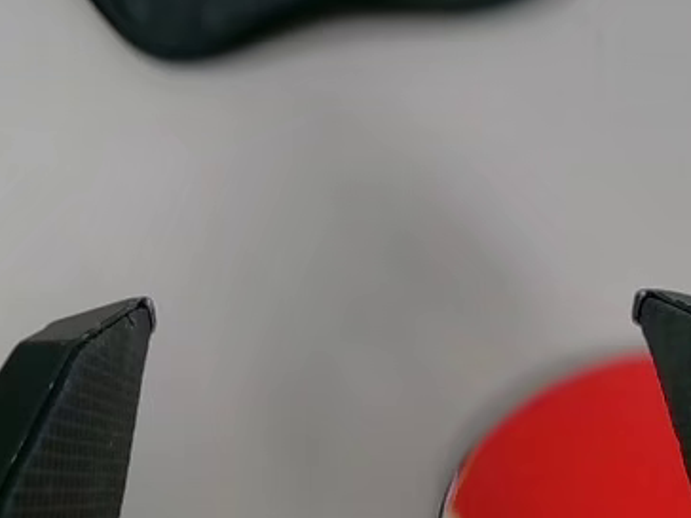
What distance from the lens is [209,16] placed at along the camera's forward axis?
299 millimetres

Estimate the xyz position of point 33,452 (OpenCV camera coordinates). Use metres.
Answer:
(-0.027, 0.017, 0.065)

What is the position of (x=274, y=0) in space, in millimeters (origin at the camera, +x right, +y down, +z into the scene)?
(-30, -108, 310)

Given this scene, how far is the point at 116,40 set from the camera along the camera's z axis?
0.288m

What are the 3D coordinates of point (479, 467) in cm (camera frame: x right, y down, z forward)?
(3.4, 5.3, 19.1)

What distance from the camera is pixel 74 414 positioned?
7.4 centimetres

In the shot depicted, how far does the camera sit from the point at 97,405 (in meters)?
0.081

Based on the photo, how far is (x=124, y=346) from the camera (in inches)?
3.64

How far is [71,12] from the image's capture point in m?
0.290

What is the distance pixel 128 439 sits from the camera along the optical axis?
9.5 cm

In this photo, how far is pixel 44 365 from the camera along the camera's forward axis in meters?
0.074

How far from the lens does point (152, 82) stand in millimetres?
282
